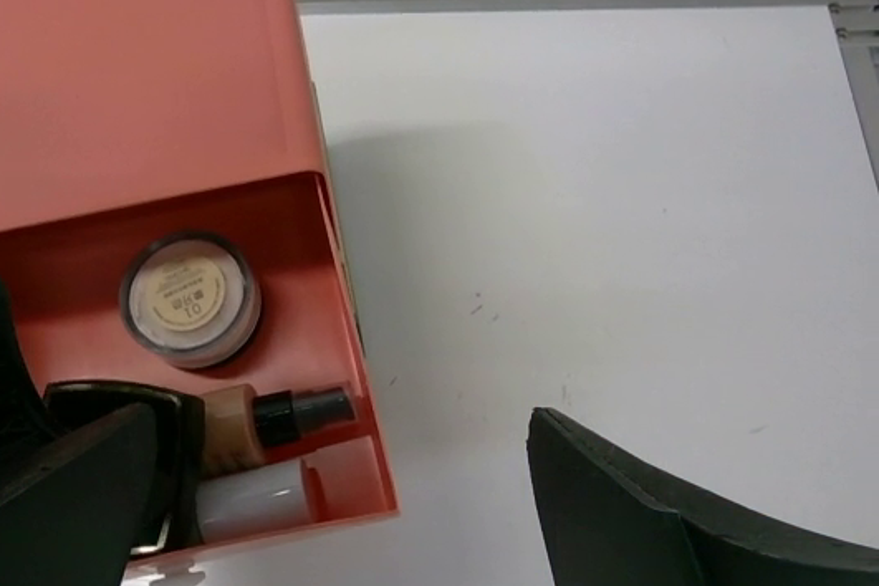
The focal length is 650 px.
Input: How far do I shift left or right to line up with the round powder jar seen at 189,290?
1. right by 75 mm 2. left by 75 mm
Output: 2. left by 75 mm
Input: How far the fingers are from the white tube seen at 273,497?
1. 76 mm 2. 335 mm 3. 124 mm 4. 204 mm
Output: 3. 124 mm
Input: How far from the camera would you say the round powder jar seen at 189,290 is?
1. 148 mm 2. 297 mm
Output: 2. 297 mm
